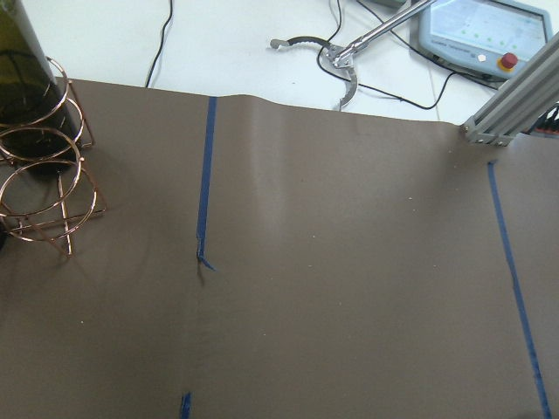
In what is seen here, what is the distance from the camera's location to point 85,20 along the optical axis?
0.679 meters

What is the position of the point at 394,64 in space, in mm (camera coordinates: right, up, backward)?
(220, 284, -781)

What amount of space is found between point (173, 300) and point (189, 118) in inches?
9.17

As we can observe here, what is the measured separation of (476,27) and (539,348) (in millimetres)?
639

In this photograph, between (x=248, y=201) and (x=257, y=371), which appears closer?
(x=257, y=371)

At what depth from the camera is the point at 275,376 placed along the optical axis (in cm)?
41.4

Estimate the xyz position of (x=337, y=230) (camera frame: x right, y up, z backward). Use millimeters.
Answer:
(70, -23, -495)

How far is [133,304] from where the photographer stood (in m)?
0.416

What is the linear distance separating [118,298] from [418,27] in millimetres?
771

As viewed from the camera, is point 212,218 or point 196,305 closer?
point 196,305

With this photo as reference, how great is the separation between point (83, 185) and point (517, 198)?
22.27 inches

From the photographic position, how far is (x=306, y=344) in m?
0.433

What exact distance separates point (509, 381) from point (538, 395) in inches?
1.46

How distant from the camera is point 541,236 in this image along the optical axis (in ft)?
1.804

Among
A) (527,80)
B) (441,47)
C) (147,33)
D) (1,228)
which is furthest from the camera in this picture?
(441,47)

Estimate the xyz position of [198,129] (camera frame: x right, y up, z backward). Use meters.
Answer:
(-0.103, 0.105, -0.516)

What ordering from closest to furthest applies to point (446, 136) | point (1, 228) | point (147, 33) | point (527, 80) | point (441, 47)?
point (1, 228)
point (527, 80)
point (446, 136)
point (147, 33)
point (441, 47)

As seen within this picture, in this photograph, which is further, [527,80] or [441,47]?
[441,47]

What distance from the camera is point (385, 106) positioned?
73.4cm

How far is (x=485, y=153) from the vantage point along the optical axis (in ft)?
1.935

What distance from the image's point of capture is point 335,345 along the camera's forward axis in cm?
43.9

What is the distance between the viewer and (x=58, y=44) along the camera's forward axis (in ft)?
2.129

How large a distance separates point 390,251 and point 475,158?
0.689 ft
